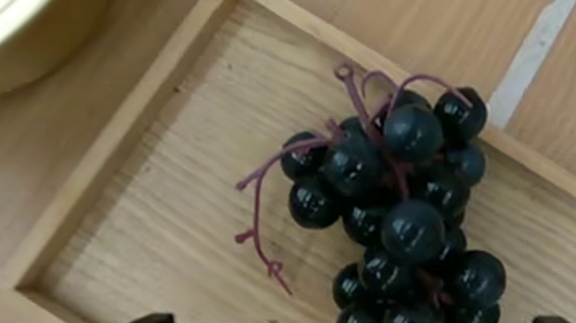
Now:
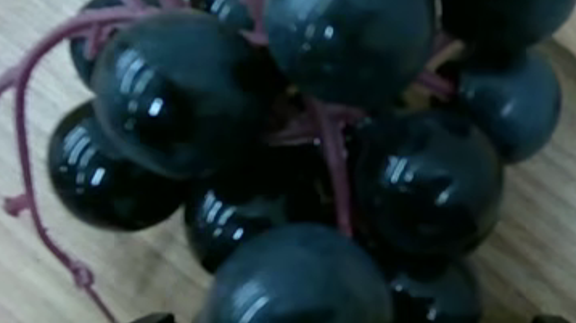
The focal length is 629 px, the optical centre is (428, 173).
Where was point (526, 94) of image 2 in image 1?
[471, 158]
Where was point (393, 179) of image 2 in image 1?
[430, 190]
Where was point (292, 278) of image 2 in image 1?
[411, 214]
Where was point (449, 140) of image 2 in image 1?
[448, 175]
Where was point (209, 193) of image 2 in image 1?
[355, 207]
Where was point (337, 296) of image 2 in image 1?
[426, 218]
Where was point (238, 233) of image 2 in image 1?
[369, 221]
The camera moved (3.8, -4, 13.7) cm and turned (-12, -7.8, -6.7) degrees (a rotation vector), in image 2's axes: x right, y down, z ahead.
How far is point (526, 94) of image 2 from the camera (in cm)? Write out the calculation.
Same point in image 1: (471, 158)
Lens distortion: small
Without the rotation = (471, 158) rotated by (12, 7.8, 6.7) degrees = (570, 33)
Parallax in y = 33 - 94 = -61 px
Pixels from centre = 33 - 173 = -140 px
Depth = (focal length · move down - pixels from centre · move ahead) / parallax = (629 · (-4) - (-140) · 13.7) / (-61) = (-2516 - (-1918)) / (-61) = -598 / (-61) = 9.8 cm
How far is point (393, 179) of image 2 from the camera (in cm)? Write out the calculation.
Same point in image 1: (430, 190)
Lens distortion: small
Without the rotation = (430, 190) rotated by (12, 7.8, 6.7) degrees = (523, 62)
Parallax in x = 523 - 393 = 130 px
Pixels from centre = 523 - 428 = 95 px
Depth = (focal length · move right - pixels from centre · move ahead) / parallax = (629 · 3.8 - 95 · 13.7) / 130 = (2390.2 - 1301.5) / 130 = 1088.7 / 130 = 8.4 cm
